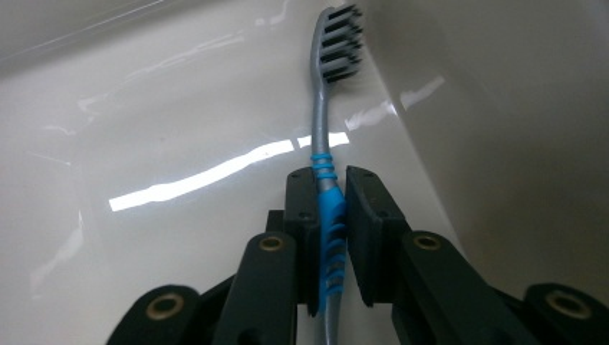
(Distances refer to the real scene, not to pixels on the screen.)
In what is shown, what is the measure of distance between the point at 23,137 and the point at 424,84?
0.510ft

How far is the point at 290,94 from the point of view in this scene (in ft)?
0.407

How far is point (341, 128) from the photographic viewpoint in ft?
0.401

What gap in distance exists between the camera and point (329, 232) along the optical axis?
9.0 cm

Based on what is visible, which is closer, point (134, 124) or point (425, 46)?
point (425, 46)

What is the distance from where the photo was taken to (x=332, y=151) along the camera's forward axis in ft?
0.389

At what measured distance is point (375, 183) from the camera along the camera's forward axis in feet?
0.284

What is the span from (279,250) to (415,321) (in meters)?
0.031

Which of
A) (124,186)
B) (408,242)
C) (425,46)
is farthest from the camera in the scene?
(124,186)

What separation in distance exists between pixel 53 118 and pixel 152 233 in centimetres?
6.4

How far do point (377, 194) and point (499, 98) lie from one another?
37 millimetres

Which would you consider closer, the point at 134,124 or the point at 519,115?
the point at 519,115

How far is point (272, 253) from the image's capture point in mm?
66

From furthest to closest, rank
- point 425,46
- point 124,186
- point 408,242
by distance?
point 124,186 → point 425,46 → point 408,242

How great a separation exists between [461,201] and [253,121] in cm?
8.1

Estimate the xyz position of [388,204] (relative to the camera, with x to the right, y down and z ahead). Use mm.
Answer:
(21, 8, 78)

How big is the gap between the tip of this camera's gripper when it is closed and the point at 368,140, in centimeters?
2.6

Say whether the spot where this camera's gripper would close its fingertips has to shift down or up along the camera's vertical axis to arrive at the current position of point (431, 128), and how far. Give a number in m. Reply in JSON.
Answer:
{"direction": "up", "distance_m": 0.022}

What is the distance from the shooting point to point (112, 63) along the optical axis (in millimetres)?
128

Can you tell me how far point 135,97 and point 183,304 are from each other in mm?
100

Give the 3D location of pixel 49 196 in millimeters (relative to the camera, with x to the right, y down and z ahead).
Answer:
(-100, 9, 121)

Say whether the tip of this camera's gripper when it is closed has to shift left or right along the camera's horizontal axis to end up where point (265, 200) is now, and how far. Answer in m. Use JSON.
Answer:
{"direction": "left", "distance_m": 0.024}

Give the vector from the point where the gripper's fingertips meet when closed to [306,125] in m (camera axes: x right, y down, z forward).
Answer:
(-0.009, -0.026, 0.008)

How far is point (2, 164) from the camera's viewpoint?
0.125 metres

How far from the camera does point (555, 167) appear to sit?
0.220ft

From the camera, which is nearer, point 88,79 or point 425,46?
point 425,46

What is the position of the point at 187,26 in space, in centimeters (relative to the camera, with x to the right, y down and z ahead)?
(-4.9, -6.1, 13.0)
